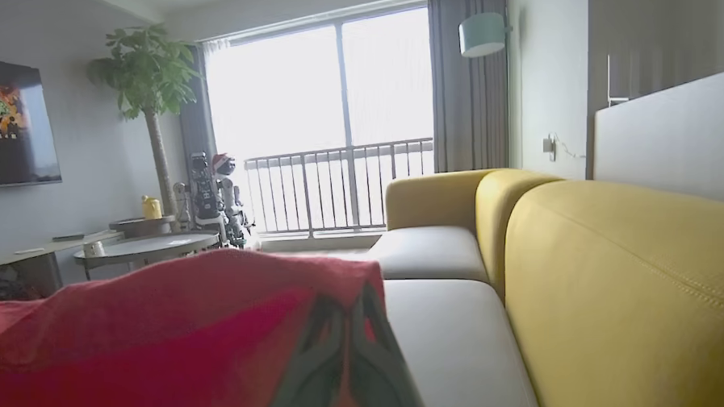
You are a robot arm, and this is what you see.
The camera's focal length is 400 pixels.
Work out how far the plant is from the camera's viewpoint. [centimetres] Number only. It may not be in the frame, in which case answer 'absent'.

295

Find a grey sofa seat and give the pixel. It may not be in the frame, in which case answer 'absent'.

[462, 387]

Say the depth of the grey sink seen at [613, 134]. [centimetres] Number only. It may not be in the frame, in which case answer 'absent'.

absent

